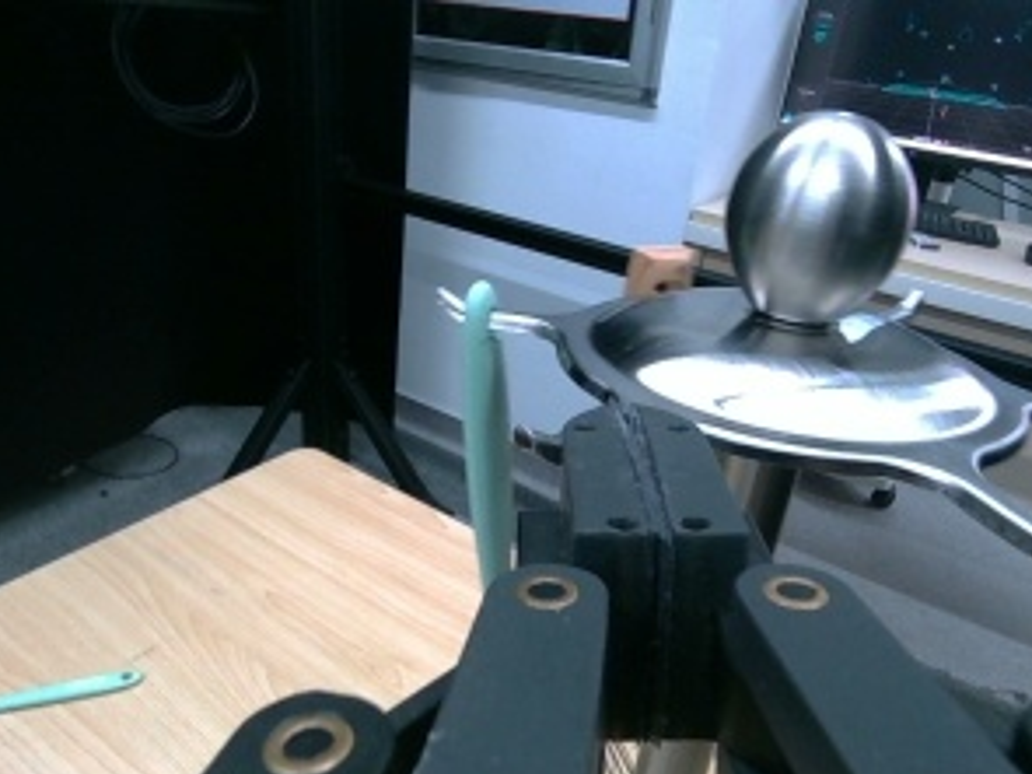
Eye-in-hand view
<question>How broad is the ball knob (inches)?</question>
<answer>approximately 1.2 inches</answer>
<question>Let me know the depth of the ball knob. Use inches.</question>
<answer>approximately 4.9 inches</answer>
